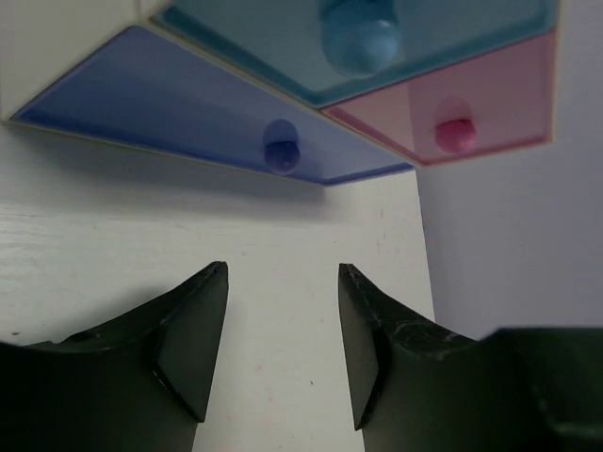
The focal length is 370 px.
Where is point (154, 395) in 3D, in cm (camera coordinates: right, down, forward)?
(-2.8, 3.4, 7.5)

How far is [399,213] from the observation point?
473mm

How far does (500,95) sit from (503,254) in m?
0.458

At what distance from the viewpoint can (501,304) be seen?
21.11 inches

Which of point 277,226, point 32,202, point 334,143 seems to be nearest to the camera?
point 32,202

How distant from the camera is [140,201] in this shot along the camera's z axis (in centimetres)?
17.0

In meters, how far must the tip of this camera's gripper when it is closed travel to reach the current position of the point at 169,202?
0.072

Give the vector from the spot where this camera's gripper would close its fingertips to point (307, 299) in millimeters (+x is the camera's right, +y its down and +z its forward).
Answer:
(15, 35, 123)

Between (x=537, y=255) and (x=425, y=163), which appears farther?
(x=537, y=255)

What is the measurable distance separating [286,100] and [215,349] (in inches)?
3.62

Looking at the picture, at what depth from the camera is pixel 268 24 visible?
90 millimetres

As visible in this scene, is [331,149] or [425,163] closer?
[331,149]

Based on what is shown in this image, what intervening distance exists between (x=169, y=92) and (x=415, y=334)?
0.107m

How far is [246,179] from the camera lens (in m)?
0.234

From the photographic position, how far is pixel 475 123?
18.1 centimetres

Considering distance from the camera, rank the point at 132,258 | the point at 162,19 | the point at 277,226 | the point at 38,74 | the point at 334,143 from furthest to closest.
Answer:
1. the point at 277,226
2. the point at 334,143
3. the point at 132,258
4. the point at 38,74
5. the point at 162,19

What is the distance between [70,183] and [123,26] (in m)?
0.082

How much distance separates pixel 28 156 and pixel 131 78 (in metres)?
0.056

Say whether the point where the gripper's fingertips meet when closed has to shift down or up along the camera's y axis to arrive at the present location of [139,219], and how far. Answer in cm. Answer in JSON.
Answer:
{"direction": "up", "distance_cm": 2.1}

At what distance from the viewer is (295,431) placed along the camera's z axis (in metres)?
0.240

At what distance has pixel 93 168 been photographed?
153 mm

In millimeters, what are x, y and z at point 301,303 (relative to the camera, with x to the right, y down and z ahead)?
(5, 53, 266)

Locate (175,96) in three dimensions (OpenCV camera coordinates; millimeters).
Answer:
(-41, -46, 126)

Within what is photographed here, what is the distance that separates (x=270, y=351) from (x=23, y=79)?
7.22 inches

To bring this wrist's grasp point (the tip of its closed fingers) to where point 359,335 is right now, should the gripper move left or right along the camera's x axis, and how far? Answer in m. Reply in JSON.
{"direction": "right", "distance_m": 0.022}

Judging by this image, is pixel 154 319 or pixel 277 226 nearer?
pixel 154 319

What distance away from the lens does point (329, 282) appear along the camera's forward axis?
304mm
